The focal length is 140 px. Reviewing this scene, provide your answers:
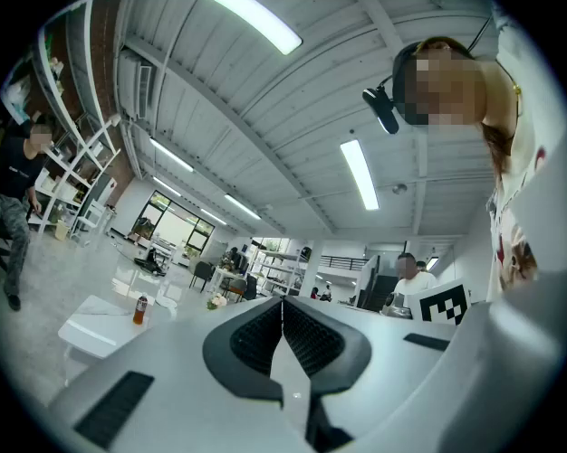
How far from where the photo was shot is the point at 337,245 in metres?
8.640

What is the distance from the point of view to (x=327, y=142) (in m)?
1.758

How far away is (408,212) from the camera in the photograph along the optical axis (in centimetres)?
231.2

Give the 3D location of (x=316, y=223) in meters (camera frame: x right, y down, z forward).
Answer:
(1.011, -0.083, 4.087)

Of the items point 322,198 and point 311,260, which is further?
point 311,260

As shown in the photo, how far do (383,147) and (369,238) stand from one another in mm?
2367

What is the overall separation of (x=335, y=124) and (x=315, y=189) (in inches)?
55.48

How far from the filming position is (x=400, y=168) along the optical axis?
163.1 centimetres

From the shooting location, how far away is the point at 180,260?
5.065m

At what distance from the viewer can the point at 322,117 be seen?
1457 mm

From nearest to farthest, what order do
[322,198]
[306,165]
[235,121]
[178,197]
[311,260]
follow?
1. [235,121]
2. [306,165]
3. [322,198]
4. [311,260]
5. [178,197]

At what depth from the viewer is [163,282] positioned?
98.66 inches

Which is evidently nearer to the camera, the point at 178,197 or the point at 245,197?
the point at 245,197

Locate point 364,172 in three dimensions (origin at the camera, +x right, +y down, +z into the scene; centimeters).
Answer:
(101.2, -67.9, 148.7)

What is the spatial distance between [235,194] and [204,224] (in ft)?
9.088

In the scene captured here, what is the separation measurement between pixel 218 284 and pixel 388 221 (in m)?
4.789

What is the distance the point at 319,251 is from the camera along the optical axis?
400.7cm
